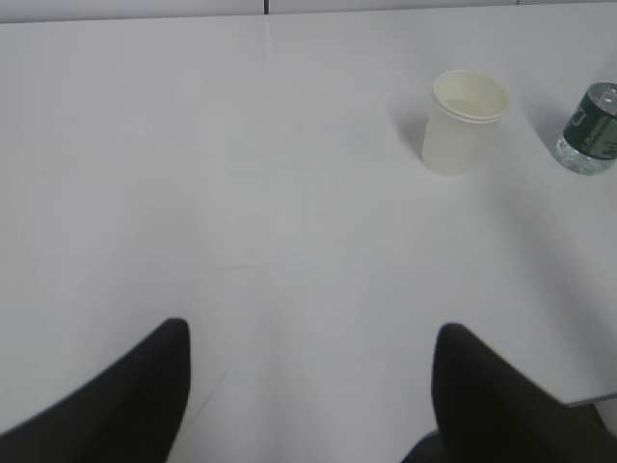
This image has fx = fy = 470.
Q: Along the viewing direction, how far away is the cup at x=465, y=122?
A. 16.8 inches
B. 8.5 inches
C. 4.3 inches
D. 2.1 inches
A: A. 16.8 inches
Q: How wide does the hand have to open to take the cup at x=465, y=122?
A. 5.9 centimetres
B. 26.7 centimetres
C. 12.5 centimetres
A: A. 5.9 centimetres
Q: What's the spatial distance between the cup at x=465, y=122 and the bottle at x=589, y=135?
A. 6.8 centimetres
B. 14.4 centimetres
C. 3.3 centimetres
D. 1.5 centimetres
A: B. 14.4 centimetres
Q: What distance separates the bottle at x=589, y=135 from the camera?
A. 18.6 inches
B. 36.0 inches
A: A. 18.6 inches
